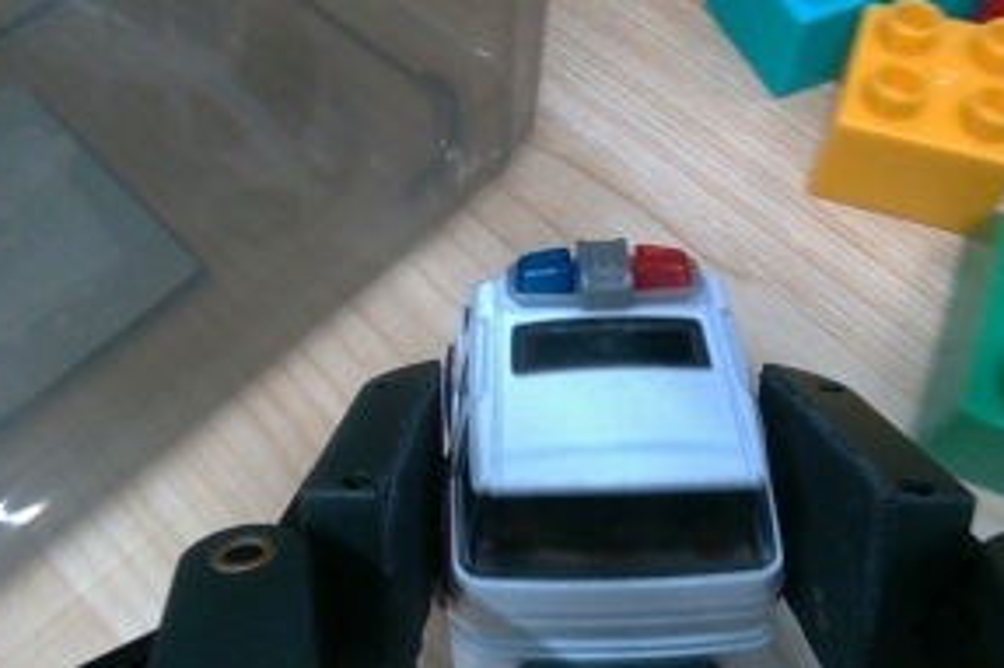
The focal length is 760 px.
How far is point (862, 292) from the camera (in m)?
0.14
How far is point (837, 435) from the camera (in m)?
0.08
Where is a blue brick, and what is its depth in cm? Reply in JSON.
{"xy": [785, 15], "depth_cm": 14.4}
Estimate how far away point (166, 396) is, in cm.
13.2
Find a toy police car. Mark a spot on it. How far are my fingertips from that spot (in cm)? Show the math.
Where the fingertips would meet: at (583, 434), depth ≈ 11.2 cm
Toy police car: at (613, 550), depth ≈ 7.4 cm
Ahead = object depth − fingertip depth = 7.4 − 11.2 = -3.8 cm
Right of the fingertips ≈ 0.0 cm
Down from the fingertips ≈ 0.9 cm
Total distance = √(ahead² + right² + down²) = √((-3.8)² + 0.0² + 0.9²) = 3.9 cm
